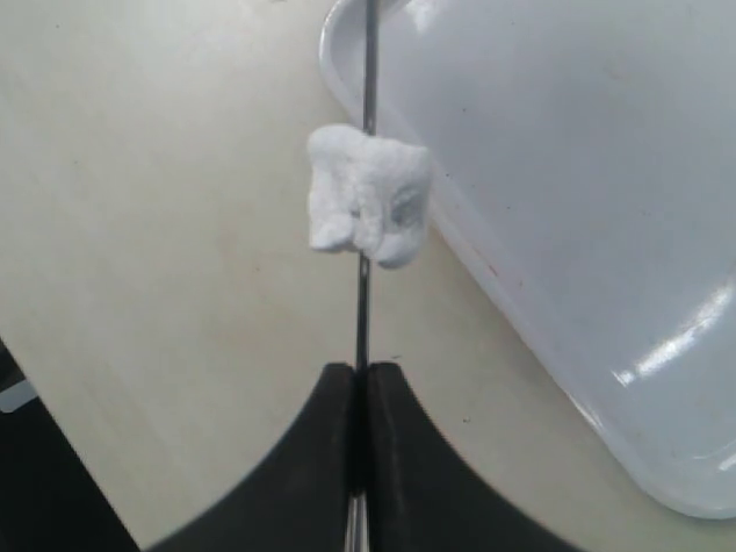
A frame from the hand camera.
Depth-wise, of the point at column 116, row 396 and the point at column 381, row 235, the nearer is the point at column 381, row 235.
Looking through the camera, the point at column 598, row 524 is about 236 millimeters away.
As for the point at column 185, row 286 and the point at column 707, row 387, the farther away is the point at column 185, row 286.
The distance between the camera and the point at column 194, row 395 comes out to 279 millimeters.
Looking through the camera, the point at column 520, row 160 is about 241 millimeters away.
